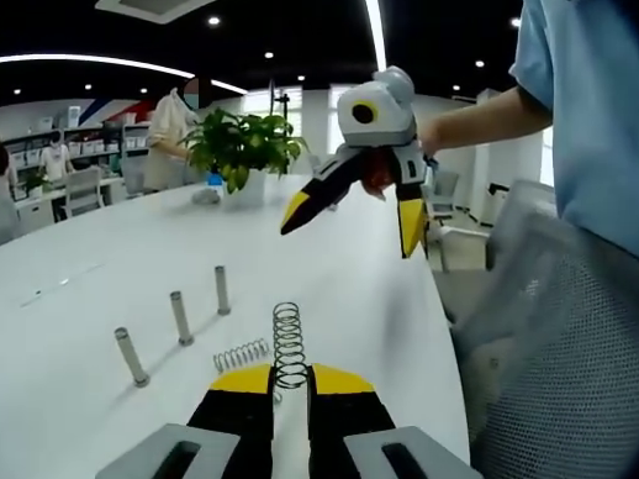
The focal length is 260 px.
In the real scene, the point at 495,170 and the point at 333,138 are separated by 3.21 meters, point to point.
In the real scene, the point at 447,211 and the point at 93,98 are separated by 6.69 meters, point to point.
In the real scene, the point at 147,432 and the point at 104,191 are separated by 3.26 meters, point to point.
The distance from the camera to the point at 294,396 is 0.18 meters.
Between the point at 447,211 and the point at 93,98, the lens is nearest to the point at 447,211.
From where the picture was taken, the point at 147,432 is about 0.12 meters away.
